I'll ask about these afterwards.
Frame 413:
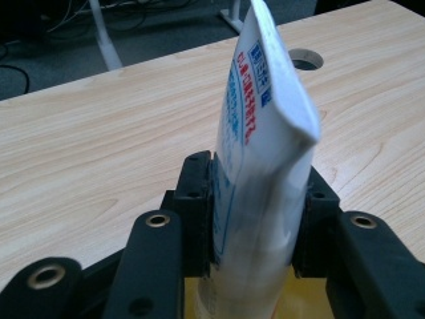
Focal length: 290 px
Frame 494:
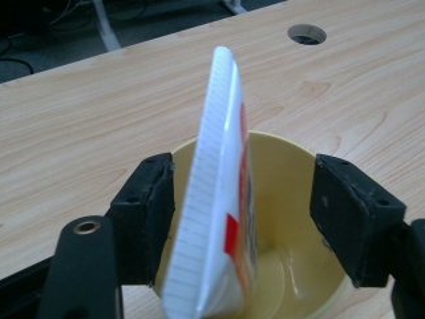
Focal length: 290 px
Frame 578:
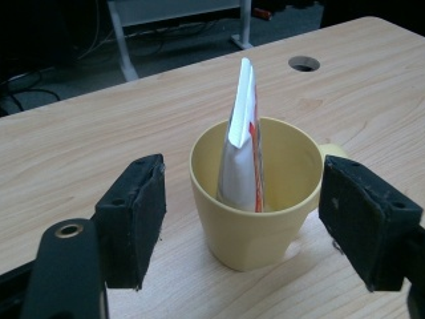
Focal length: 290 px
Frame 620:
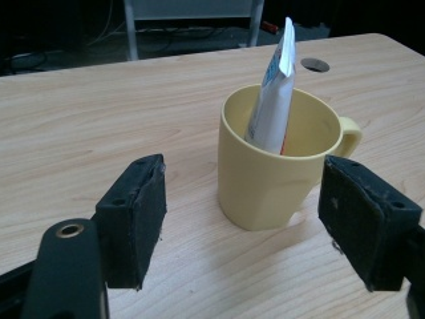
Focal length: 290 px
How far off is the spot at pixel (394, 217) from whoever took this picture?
6.7 cm
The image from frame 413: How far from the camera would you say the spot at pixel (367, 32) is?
41.7 cm
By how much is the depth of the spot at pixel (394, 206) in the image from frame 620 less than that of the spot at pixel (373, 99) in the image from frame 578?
32.4 cm
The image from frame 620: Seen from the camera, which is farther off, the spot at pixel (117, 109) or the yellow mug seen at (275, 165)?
the spot at pixel (117, 109)
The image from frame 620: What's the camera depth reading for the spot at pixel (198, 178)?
28.8 cm
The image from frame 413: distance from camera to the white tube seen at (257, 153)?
6.4 cm
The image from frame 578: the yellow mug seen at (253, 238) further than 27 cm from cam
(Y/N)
N
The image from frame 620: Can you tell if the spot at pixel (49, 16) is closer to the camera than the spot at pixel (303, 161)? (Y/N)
N
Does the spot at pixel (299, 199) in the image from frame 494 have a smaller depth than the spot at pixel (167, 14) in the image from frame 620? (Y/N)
Y
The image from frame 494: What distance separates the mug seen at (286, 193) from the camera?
15.3 cm
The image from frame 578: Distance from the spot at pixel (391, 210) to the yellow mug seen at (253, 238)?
12.0 cm
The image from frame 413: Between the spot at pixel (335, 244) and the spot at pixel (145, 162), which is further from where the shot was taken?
the spot at pixel (145, 162)
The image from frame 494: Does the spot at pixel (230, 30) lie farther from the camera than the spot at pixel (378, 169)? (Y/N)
Y
